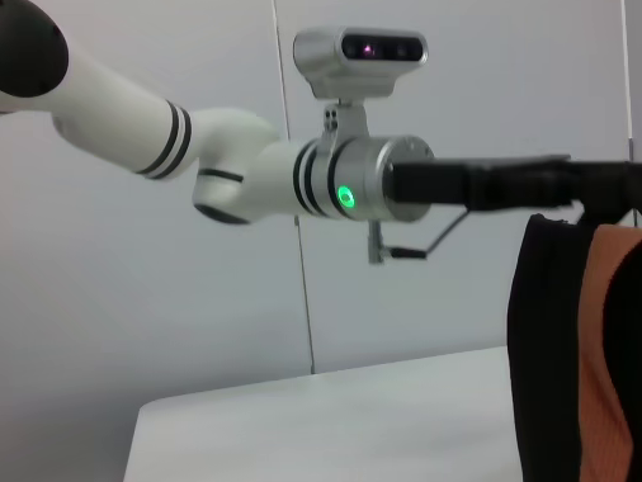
### What's the depth of the surface at 146,52 in this frame? Use inches.
32.6

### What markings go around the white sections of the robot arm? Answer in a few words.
Pairs of dark bands

### Work out which of the surface at 260,301 and the point @ 553,379 is closer to the camera.
point @ 553,379

### How far is it from the point @ 553,379 over to the surface at 22,185? Use inches.
26.8

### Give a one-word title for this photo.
Robotics

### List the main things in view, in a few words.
Robot arm, camera, dark gripper, black and orange fabric, white table, pale wall

### What is the distance between the camera and the surface at 206,138? Use inches.
22.7

